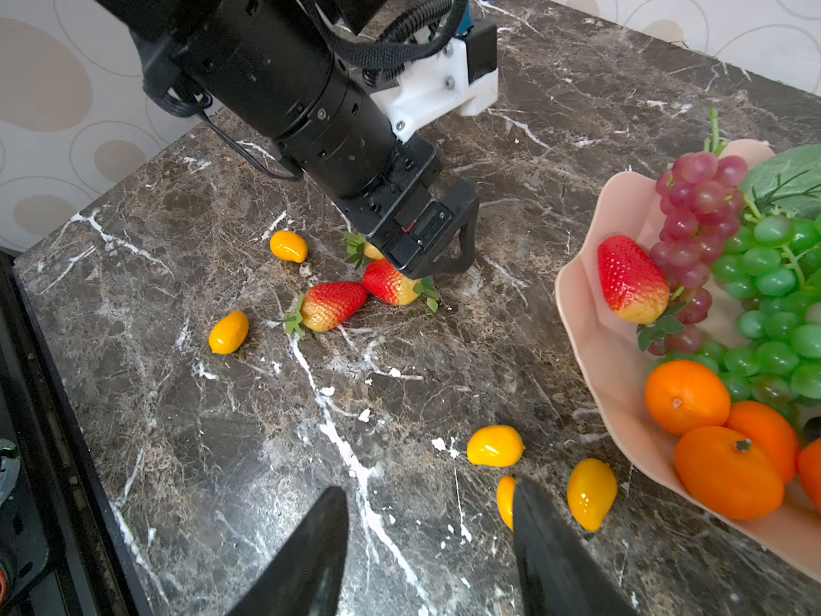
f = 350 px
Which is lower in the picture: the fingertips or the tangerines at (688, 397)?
In the picture, the fingertips appear lower than the tangerines at (688, 397).
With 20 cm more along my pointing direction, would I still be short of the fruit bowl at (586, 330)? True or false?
false
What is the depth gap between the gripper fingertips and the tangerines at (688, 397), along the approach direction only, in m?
The tangerines at (688, 397): 0.094 m.
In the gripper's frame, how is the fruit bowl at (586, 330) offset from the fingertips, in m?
It's 0.109 m right, 0.033 m down and 0.140 m forward.
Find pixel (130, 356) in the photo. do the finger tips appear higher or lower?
The finger tips are lower in the photo.
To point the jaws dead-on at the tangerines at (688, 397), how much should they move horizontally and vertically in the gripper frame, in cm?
Move 15.3 cm right and 4.9 cm down.
